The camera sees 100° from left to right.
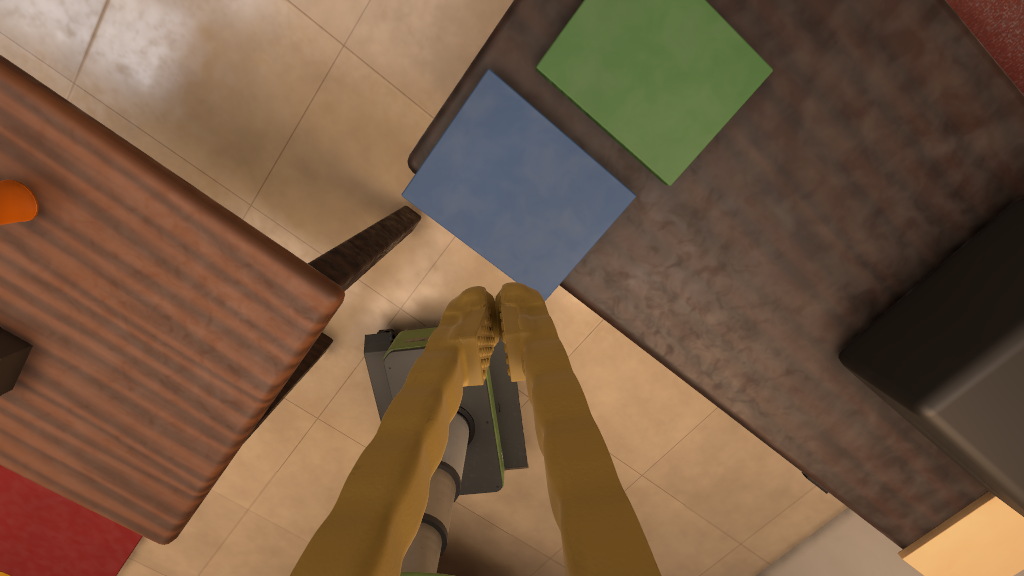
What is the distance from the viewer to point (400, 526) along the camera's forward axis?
0.08 m

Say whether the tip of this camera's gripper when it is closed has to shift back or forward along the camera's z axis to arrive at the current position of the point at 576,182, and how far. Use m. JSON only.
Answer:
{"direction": "forward", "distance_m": 0.466}

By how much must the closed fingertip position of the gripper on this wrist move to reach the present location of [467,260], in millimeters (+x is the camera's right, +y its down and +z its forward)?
(-149, -107, 1323)

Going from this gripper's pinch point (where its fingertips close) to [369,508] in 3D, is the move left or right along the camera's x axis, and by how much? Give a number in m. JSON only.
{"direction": "left", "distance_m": 0.020}

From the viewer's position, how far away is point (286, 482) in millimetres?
1820

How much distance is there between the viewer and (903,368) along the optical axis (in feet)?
2.10

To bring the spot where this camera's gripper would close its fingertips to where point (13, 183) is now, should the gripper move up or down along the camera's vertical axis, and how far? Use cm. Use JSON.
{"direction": "up", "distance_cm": 16.3}

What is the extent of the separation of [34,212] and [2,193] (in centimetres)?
4.5

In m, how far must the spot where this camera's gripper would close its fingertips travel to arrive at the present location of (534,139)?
0.50

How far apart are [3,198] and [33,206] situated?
0.123 feet

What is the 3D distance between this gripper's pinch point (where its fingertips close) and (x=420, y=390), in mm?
65

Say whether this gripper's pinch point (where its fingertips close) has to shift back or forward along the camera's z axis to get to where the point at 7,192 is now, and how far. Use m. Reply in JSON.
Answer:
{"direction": "forward", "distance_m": 0.436}

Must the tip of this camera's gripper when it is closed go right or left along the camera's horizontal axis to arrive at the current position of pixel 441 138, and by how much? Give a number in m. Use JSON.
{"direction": "left", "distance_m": 0.096}

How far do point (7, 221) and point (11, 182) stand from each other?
2.32 inches

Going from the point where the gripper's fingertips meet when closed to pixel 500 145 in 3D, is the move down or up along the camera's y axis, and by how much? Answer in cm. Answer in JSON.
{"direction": "up", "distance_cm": 21.7}

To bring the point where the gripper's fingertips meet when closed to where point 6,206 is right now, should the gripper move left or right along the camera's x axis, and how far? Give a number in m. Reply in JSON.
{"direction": "left", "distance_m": 0.703}

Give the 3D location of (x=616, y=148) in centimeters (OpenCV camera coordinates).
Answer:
(15.8, -21.0, 65.0)

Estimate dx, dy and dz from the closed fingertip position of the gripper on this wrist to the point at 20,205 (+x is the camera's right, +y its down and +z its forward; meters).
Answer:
(-0.703, -0.130, 0.448)

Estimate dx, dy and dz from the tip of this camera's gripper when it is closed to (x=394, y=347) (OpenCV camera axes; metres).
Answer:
(-0.368, 0.178, 1.197)

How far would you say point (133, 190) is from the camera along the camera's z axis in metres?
0.64
